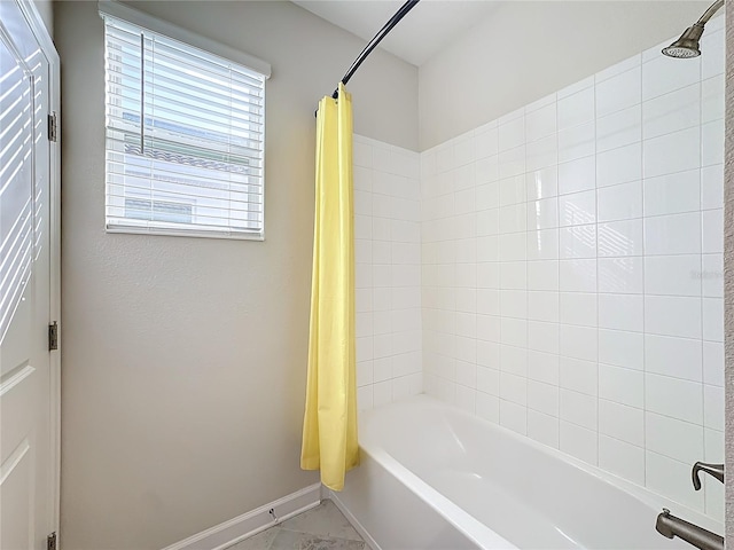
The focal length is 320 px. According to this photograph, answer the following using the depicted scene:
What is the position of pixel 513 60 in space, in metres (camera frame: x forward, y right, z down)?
(1.75, 0.79, -1.16)

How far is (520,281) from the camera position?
171 cm

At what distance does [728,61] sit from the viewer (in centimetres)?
27

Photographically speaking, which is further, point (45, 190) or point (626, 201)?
point (626, 201)

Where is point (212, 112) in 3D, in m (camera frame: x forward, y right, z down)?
(1.56, -0.74, -0.78)

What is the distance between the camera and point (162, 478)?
142 centimetres

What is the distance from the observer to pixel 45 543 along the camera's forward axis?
115 cm

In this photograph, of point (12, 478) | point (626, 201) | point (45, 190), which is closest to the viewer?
point (12, 478)

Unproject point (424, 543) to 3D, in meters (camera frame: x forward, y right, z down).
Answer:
(1.25, 0.22, 1.04)

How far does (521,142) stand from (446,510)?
1726 millimetres

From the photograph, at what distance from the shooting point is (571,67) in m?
1.52

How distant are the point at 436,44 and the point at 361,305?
69.0 inches

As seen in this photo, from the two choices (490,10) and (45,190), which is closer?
(45,190)

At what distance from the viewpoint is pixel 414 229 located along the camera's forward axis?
2.27 metres

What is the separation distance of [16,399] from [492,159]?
2201 mm

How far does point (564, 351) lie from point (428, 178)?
135cm

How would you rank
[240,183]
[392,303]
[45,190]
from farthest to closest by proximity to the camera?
1. [392,303]
2. [240,183]
3. [45,190]

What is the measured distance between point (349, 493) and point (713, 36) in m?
2.45

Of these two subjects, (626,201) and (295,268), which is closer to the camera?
(626,201)

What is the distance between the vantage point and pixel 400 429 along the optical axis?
1937mm

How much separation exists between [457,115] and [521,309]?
49.9 inches

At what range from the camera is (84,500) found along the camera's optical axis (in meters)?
1.27

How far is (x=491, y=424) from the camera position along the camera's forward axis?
72.6 inches
